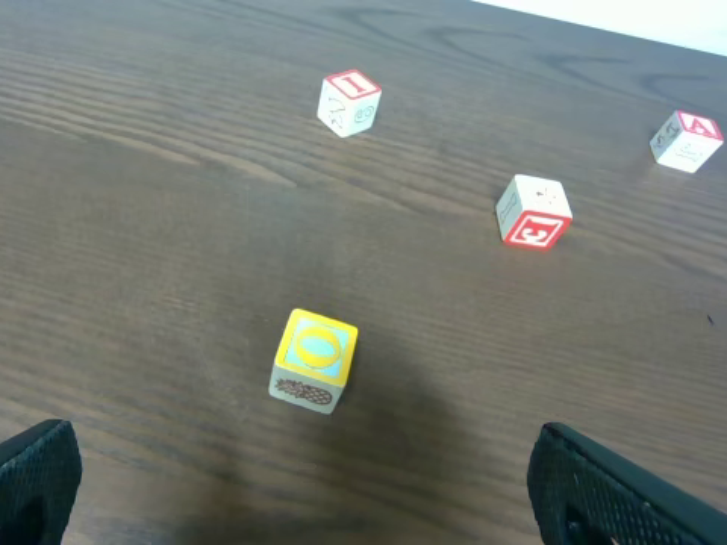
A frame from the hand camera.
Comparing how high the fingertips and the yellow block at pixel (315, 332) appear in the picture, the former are lower.
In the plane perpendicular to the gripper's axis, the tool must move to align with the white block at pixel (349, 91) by 3.2 centimetres right and 3.6 centimetres up.
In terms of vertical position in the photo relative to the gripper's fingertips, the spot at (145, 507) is further down.
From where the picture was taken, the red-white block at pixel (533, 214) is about 28.1 centimetres away.
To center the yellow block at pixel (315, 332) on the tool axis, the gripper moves 0.7 centimetres right and 4.2 centimetres down.
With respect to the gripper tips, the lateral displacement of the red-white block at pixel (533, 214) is 13.4 centimetres right.
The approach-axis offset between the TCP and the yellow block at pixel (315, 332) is 10.5 centimetres.
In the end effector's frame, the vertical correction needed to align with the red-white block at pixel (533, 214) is 2.2 centimetres down.
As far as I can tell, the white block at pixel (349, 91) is 32.7 centimetres from the camera.
